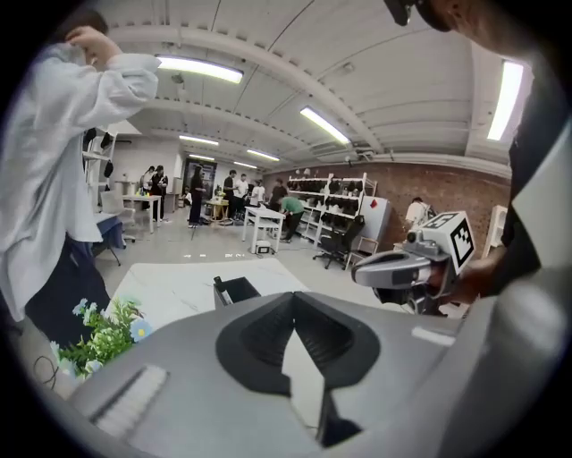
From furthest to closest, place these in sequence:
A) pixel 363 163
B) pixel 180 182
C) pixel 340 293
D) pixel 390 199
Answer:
1. pixel 180 182
2. pixel 363 163
3. pixel 390 199
4. pixel 340 293

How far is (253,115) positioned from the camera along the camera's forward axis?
2546 mm

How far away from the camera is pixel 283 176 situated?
5.45 m

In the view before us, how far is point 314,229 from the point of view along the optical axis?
12.725 feet

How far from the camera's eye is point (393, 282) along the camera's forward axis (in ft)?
0.45

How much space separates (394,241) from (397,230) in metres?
0.26

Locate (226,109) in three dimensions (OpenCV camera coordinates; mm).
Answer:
(-1379, -2653, 2296)

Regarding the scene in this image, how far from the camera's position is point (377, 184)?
112.74 inches

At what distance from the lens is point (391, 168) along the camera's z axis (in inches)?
100.58

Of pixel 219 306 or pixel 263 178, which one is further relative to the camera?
pixel 263 178

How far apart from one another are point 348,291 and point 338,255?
115.2 centimetres

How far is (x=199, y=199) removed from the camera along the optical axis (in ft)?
9.68

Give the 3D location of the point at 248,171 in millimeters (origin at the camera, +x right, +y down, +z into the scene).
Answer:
(-1754, -2471, 5535)

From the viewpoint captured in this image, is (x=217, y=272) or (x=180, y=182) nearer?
(x=217, y=272)

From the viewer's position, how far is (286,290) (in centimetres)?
51.0

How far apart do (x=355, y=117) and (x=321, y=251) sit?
9.694ft

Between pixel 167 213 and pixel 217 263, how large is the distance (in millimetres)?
5036

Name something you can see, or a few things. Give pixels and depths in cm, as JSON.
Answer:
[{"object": "holder", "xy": [236, 290], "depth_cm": 34.0}]
